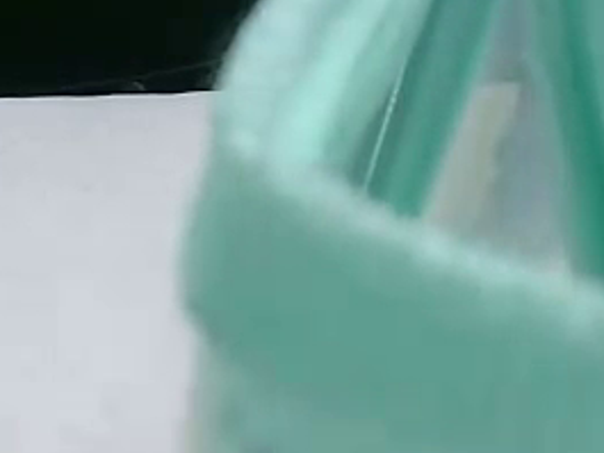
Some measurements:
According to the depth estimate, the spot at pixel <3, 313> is 35.1 cm from the camera.
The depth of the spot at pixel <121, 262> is 38.0 cm.
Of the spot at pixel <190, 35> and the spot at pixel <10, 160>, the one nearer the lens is the spot at pixel <10, 160>.
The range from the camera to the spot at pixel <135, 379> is 33.2 cm.
